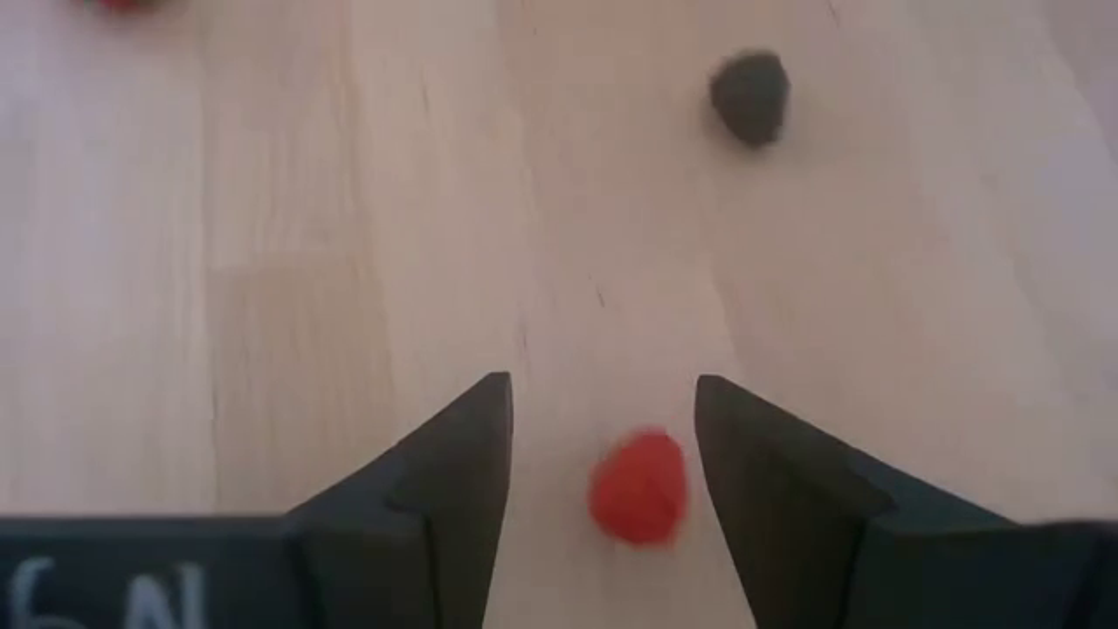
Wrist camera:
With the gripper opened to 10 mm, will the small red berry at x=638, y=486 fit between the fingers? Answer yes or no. No.
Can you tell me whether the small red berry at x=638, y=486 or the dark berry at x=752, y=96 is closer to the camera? The small red berry.
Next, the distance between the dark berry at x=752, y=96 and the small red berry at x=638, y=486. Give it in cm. 11.6 cm.
